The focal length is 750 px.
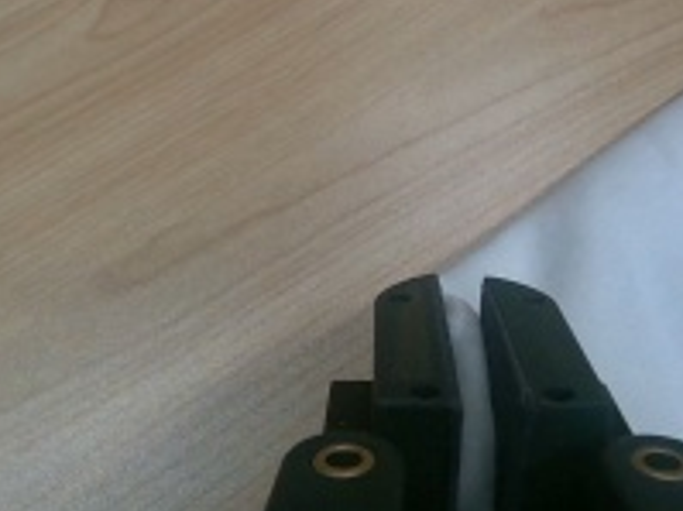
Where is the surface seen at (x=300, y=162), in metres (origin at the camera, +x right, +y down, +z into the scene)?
(-0.008, -0.019, 0.155)

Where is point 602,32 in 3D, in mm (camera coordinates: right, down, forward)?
(62, -53, 174)

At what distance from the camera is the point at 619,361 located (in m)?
0.121

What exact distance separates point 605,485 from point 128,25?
0.482ft

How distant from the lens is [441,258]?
5.65 inches

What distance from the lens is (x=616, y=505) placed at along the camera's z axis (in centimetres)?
6.3

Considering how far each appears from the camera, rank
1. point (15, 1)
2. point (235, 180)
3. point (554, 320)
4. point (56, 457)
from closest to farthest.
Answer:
1. point (554, 320)
2. point (56, 457)
3. point (235, 180)
4. point (15, 1)

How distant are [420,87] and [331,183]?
3.2cm

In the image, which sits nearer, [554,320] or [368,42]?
[554,320]

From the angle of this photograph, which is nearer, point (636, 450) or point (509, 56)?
point (636, 450)

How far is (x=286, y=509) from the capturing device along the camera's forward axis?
6.4 cm

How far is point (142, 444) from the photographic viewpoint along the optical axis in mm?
127

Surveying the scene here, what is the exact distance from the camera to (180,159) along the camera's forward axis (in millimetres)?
154

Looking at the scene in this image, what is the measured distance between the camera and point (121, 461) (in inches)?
4.94

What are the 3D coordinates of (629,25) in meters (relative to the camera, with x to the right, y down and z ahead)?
(0.069, -0.055, 0.175)

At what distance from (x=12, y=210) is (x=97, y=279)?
0.078 feet

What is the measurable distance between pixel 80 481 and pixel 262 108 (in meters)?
0.082

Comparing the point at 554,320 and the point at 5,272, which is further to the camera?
the point at 5,272

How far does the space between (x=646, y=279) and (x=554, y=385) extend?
0.065 metres

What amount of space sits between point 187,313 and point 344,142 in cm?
4.9

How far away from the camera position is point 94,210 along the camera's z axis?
0.149 meters

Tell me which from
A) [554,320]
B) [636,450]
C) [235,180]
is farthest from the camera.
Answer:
[235,180]

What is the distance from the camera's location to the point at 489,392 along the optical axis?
3.64 inches
